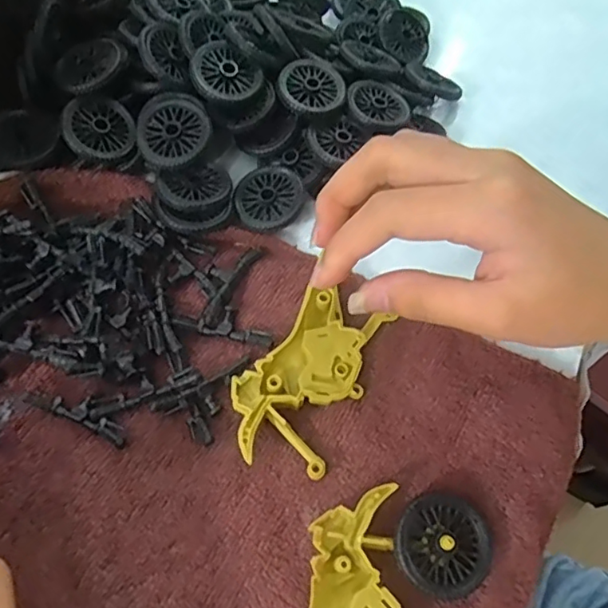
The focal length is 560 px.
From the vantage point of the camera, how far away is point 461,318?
21.0 centimetres

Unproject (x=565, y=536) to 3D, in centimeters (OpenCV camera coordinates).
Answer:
(45.6, 40.6, 97.4)

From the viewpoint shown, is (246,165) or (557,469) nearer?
(557,469)

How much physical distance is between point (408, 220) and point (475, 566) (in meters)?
0.137

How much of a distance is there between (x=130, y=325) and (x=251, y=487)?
0.309ft

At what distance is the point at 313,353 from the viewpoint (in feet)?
0.835

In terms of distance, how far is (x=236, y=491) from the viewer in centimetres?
23.2

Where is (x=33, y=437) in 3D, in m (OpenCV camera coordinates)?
(-0.116, 0.058, 0.241)

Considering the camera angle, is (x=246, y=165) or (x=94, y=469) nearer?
(x=94, y=469)

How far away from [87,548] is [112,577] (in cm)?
1.5

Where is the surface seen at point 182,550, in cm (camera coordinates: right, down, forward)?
(-4.9, 9.9, 22.3)

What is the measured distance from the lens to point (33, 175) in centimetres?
28.6

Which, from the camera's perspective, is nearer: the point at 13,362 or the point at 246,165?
the point at 13,362

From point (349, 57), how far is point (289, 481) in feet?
0.788

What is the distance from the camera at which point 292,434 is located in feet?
0.788

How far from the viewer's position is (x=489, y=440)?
24.5 cm

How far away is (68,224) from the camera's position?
0.916 ft

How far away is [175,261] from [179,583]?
145mm

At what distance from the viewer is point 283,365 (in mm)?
255

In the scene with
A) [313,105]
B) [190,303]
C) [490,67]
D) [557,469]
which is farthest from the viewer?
[490,67]

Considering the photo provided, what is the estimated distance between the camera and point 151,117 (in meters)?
0.289

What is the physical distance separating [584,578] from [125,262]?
393 mm

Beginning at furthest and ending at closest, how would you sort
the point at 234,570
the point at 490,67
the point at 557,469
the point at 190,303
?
the point at 490,67, the point at 190,303, the point at 557,469, the point at 234,570
